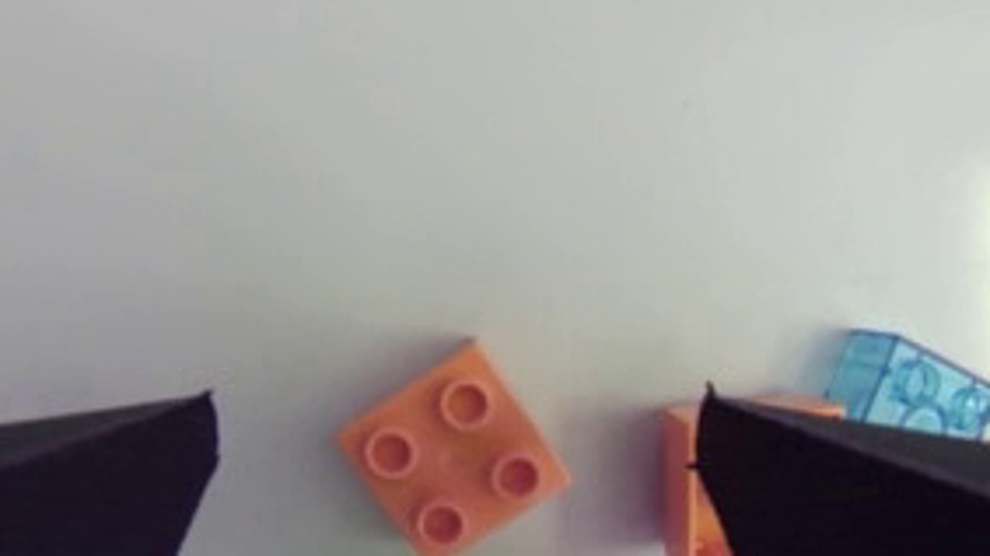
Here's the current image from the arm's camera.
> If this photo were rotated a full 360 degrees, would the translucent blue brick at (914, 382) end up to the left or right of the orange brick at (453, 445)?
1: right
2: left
1: right
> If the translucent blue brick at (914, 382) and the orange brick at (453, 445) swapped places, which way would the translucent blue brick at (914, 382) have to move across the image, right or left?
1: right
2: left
2: left
